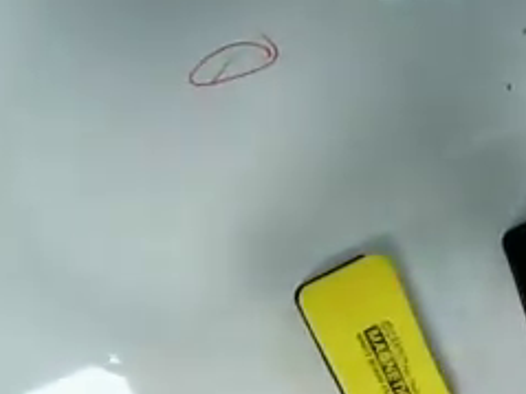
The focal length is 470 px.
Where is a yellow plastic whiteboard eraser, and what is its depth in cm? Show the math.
Location: (357, 313)
Opposite edges: (336, 384), (423, 340)
Apparent span = √((423 − 336)² + (384 − 340)²) = 97 px
Real span ≈ 4.9 cm
Depth = focal length × real span ÷ apparent span = 470 × 4.9 ÷ 97 = 23.7 cm
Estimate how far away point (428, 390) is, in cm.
23.1
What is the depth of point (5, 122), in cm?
21.7
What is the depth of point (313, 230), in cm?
25.0
